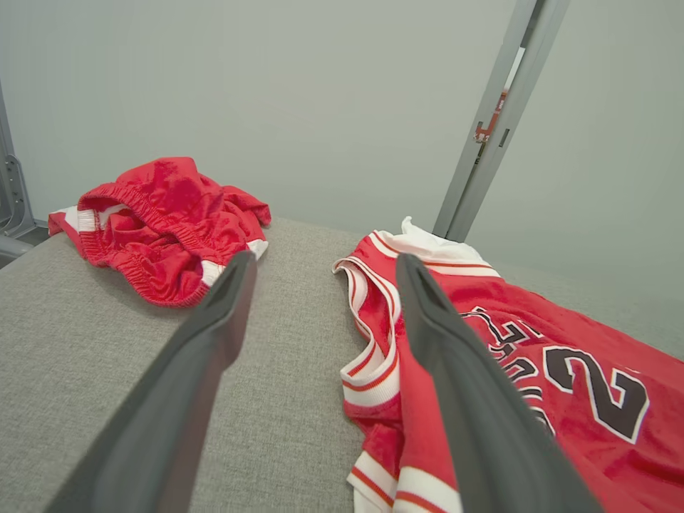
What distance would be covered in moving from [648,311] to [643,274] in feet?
1.548

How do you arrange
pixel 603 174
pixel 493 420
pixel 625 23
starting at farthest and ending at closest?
pixel 603 174, pixel 625 23, pixel 493 420

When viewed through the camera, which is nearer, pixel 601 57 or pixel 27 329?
pixel 27 329

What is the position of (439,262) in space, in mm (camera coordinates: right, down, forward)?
(106, 6, 387)

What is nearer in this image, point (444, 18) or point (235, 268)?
point (235, 268)

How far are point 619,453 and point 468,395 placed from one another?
25.1 cm

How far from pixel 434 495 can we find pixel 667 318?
457 mm

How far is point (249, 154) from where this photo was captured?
0.711 m

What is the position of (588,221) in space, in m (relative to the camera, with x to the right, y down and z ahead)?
(0.513, -0.075, 0.752)

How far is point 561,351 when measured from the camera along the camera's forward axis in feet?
0.885

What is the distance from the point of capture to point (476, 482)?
0.061 metres

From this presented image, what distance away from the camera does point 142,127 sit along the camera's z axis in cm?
68.9

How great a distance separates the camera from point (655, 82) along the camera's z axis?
0.613 meters

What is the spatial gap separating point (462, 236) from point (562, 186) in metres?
0.213

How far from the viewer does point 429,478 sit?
164 millimetres

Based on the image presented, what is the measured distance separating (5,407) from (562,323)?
1.467ft

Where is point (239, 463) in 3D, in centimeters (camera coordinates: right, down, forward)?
(-5.7, 11.5, 19.2)

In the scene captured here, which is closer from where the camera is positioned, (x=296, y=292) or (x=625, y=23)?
(x=296, y=292)

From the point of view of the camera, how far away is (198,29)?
1.954 ft

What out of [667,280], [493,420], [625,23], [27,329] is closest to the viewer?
[493,420]

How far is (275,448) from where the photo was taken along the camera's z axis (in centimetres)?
20.2

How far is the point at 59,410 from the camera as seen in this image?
191 millimetres

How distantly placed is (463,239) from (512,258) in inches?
4.83
